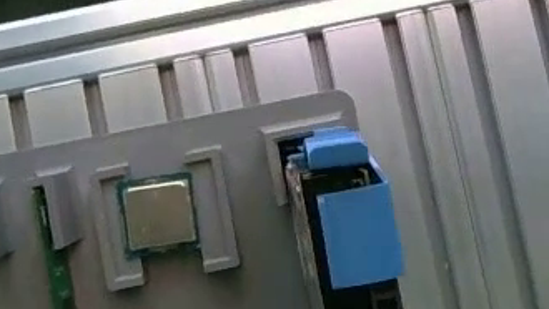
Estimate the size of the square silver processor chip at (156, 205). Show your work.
Actual span ~ 3.5 cm
Opposite edges: (153, 177), (162, 250)
Span in pixels = sqrt((162 - 153)**2 + (250 - 177)**2) = 74 px
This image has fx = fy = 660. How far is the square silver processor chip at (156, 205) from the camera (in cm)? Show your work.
Distance from the camera = focal length * actual span / span in pixels = 660 * 3.5 / 74 = 31.2 cm
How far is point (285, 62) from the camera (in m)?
0.341
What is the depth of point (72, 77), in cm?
34.0
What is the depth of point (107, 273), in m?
0.313
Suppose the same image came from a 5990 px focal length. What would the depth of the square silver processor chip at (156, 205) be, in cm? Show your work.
Distance from the camera = focal length * actual span / span in pixels = 5990 * 3.5 / 74 = 283.3 cm
